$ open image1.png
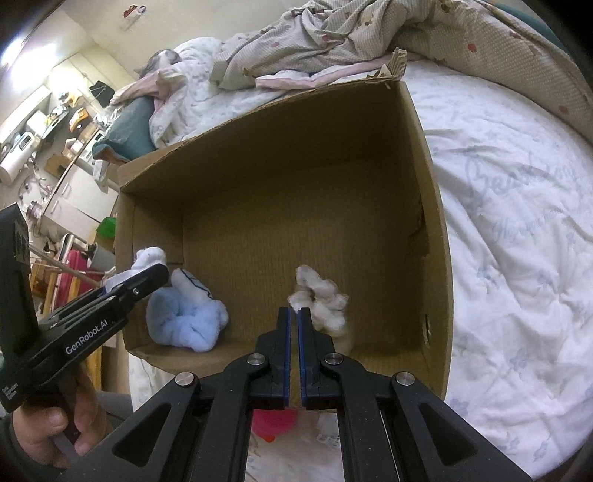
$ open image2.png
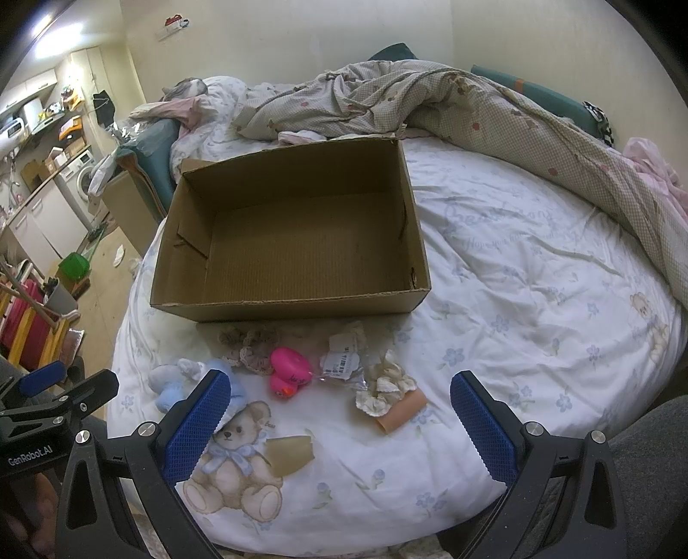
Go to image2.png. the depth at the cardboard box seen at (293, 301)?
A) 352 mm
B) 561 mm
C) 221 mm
C
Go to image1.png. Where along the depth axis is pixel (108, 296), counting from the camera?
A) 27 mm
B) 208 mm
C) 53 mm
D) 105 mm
D
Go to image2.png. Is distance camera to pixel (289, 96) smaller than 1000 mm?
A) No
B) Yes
B
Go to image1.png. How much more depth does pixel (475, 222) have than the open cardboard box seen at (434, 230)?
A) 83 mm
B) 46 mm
A
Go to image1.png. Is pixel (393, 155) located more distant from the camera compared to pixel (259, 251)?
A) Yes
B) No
B
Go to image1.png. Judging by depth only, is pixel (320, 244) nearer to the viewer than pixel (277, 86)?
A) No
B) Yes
B
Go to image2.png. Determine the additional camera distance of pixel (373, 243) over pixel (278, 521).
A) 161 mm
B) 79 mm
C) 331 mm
A
